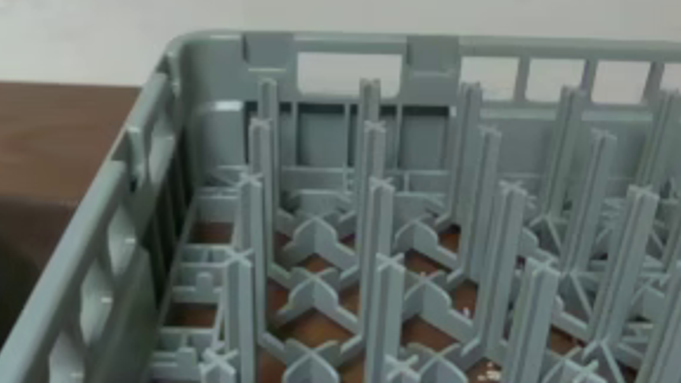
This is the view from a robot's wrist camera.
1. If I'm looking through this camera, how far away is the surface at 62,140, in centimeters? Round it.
Approx. 53 centimeters.
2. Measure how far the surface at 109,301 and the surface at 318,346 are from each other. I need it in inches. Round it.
Approx. 4 inches.
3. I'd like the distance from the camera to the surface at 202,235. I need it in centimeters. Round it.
Approx. 42 centimeters.
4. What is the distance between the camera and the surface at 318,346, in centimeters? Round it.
Approx. 34 centimeters.
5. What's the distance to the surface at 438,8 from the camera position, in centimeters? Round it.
Approx. 58 centimeters.
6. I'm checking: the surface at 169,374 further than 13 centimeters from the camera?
Yes.
